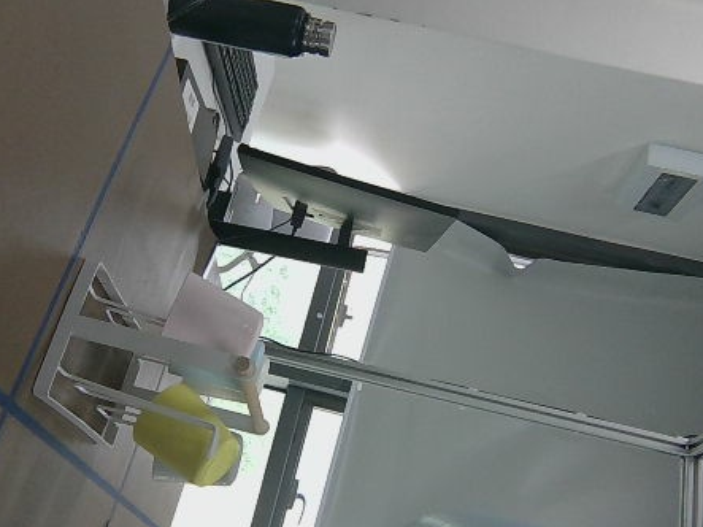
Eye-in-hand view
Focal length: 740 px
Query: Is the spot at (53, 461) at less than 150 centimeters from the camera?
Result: yep
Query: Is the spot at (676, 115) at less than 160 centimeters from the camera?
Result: nope
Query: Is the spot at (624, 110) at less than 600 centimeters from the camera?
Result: yep
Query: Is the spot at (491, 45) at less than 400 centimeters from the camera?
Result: yep
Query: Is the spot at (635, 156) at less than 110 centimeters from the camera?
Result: nope
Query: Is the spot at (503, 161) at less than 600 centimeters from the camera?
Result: yep
